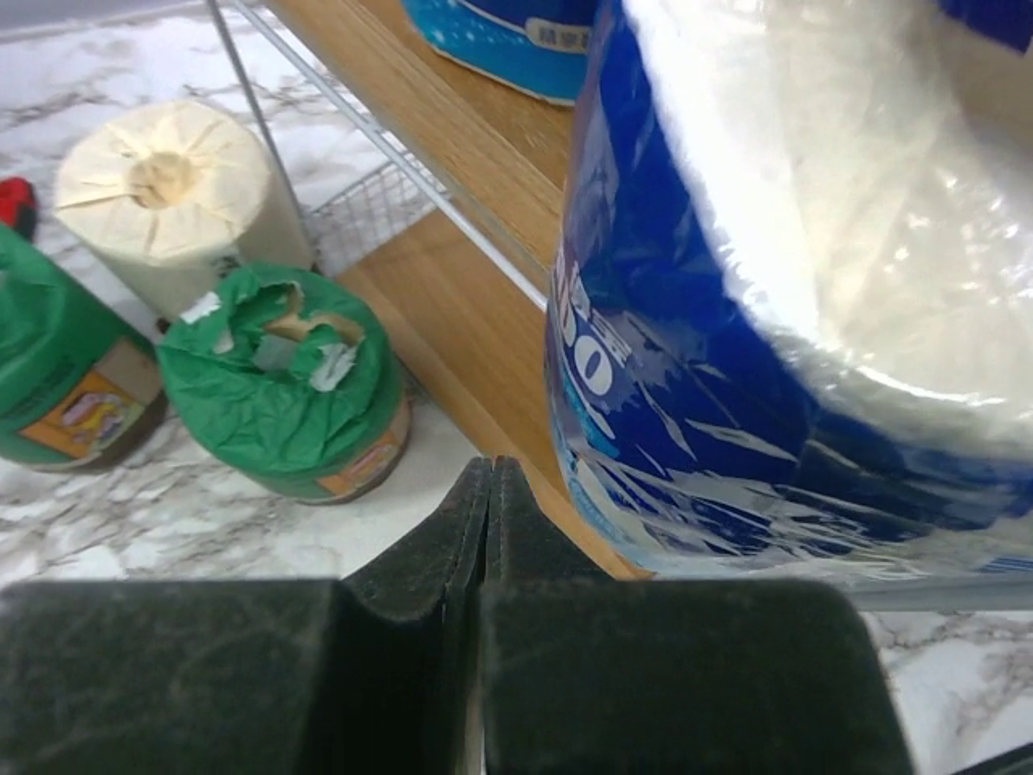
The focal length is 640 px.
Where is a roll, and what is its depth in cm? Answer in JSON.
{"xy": [173, 194], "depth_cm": 36.8}
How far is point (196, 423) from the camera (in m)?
0.302
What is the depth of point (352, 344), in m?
0.306
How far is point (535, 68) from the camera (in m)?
0.187
